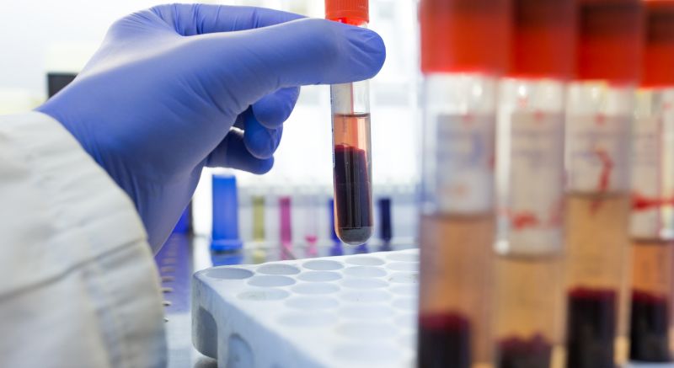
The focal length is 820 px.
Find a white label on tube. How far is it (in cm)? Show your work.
Location: (535, 183)
Edges: (533, 252), (537, 114)
Size in pixels = √((537 − 533)² + (252 − 114)²) = 138 px
Real size ≈ 2.9 cm
Distance = focal length × real size / size in pixels = 820 × 2.9 / 138 = 17.2 cm
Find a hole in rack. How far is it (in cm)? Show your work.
Location: (368, 353)
Edges: (333, 352), (400, 354)
Size in pixels = √((400 − 333)² + (354 − 352)²) = 67 px
Real size ≈ 1.6 cm
Distance = focal length × real size / size in pixels = 820 × 1.6 / 67 = 19.6 cm
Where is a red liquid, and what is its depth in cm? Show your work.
Location: (352, 195)
Edges: (348, 146), (355, 244)
Size in pixels = √((355 − 348)² + (244 − 146)²) = 98 px
Real size ≈ 3.4 cm
Distance = focal length × real size / size in pixels = 820 × 3.4 / 98 = 28.4 cm
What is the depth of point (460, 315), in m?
0.171
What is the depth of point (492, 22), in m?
0.168
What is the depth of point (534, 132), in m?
0.171
